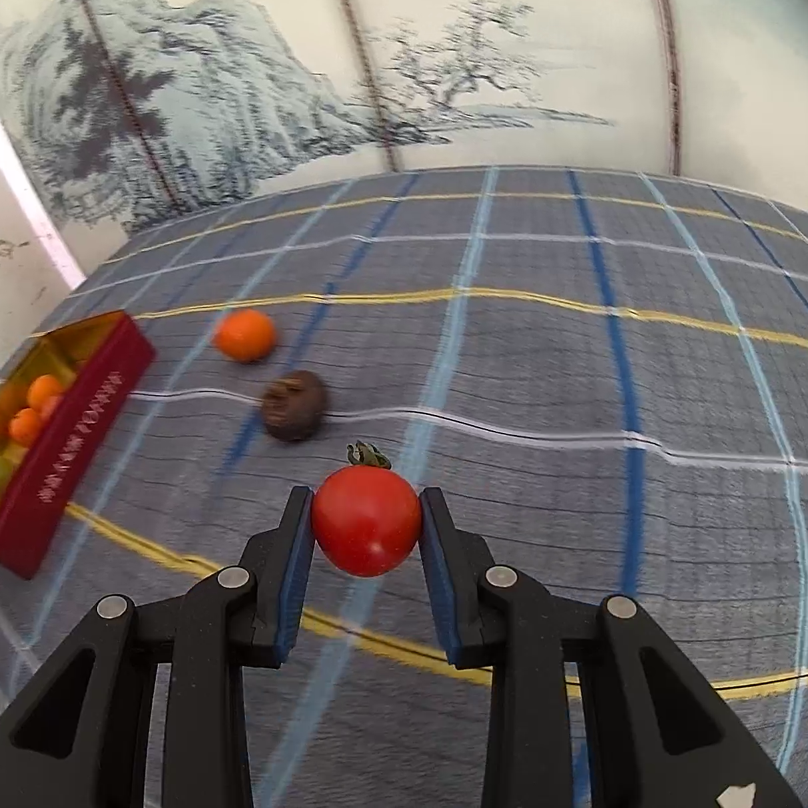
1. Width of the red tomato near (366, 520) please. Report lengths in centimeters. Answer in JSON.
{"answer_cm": 3.2}
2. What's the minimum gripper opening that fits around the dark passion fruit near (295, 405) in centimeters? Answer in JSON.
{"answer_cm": 3.9}
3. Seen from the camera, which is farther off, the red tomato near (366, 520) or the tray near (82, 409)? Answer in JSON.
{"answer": "tray"}
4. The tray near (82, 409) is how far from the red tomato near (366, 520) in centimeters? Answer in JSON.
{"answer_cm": 26.2}
